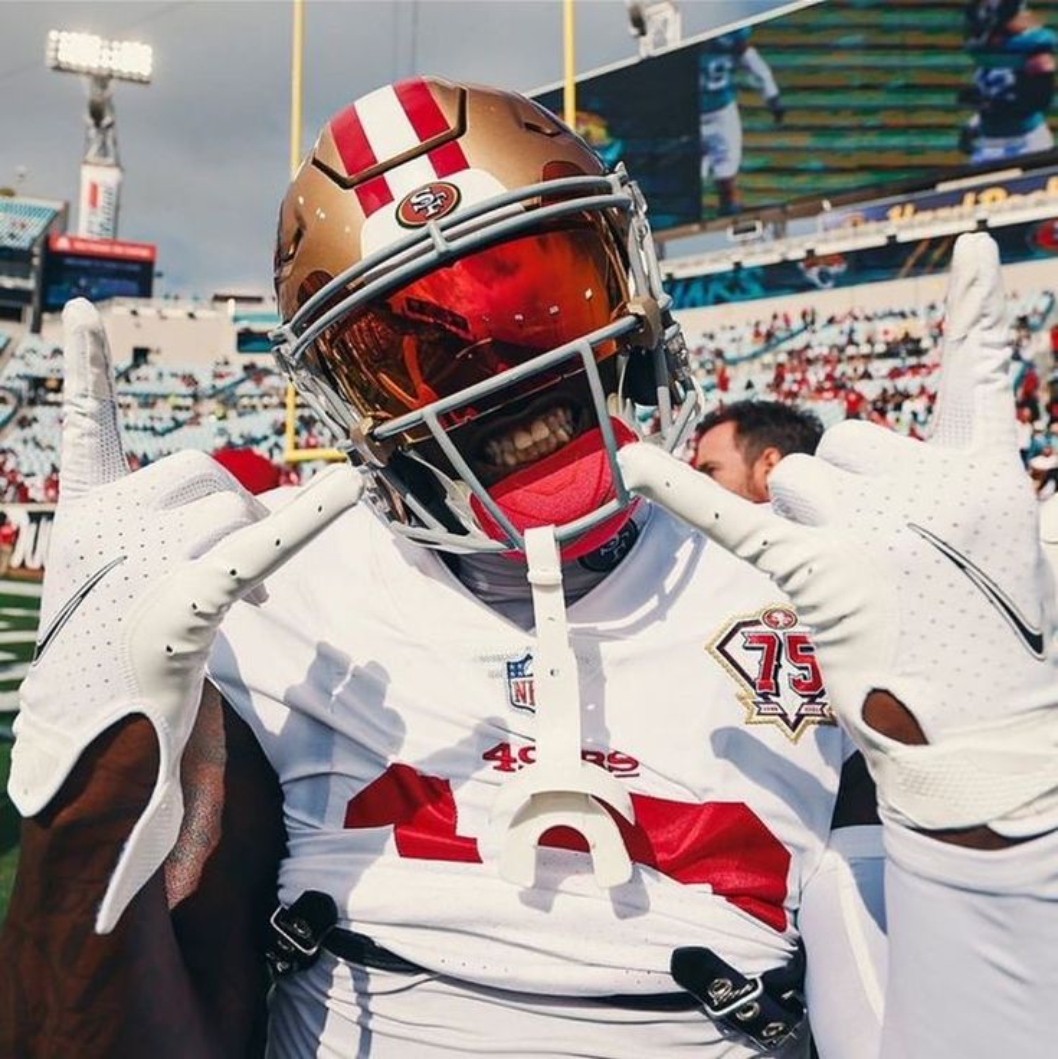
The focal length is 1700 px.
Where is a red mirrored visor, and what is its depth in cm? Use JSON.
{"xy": [477, 321], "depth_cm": 98.9}
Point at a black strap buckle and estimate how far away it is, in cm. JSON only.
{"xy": [744, 994], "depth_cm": 90.9}
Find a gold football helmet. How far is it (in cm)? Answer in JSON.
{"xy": [477, 315], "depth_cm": 98.8}
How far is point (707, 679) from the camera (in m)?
0.979
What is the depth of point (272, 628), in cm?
101.8
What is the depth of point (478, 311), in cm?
98.8
